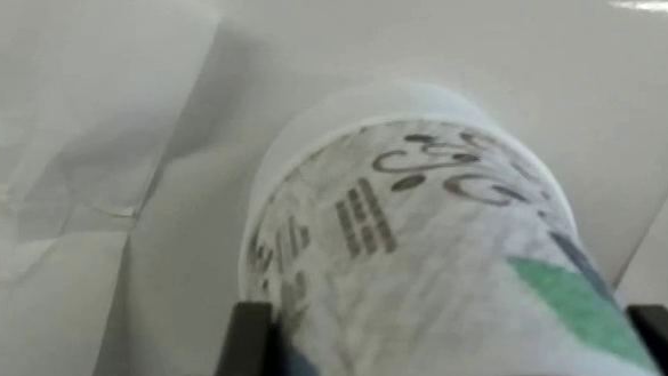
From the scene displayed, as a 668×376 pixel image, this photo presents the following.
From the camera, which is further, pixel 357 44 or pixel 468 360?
pixel 357 44

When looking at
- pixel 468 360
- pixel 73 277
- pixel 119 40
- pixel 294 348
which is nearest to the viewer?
pixel 468 360

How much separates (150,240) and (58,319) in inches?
1.56

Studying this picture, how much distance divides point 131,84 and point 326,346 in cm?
14.5

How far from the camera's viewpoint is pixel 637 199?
0.276 m

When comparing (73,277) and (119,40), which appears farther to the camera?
(73,277)

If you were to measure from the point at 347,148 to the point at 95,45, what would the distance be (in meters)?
0.100

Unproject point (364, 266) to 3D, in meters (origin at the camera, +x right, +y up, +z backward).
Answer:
(0.005, -0.013, -0.140)

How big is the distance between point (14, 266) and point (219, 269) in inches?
2.61

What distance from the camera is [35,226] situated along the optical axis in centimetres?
26.3

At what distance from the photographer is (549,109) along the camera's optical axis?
26.7 centimetres

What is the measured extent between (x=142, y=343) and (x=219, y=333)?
1.08 inches

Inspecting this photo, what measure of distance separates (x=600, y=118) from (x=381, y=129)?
10.4cm

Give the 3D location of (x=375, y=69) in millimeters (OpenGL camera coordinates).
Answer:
(12, 36, -261)

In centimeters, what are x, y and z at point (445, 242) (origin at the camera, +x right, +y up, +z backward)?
(1.8, -0.9, -13.9)

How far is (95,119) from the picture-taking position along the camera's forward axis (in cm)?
25.3

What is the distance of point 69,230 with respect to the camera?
265mm

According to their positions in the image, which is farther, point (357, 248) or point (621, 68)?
point (621, 68)

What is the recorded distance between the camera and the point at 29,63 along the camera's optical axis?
251 mm

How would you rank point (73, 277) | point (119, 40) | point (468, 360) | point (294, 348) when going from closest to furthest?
point (468, 360) → point (294, 348) → point (119, 40) → point (73, 277)

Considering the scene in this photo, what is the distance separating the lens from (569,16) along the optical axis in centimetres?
26.0

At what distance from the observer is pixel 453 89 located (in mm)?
264

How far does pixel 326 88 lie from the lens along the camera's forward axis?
26.3cm
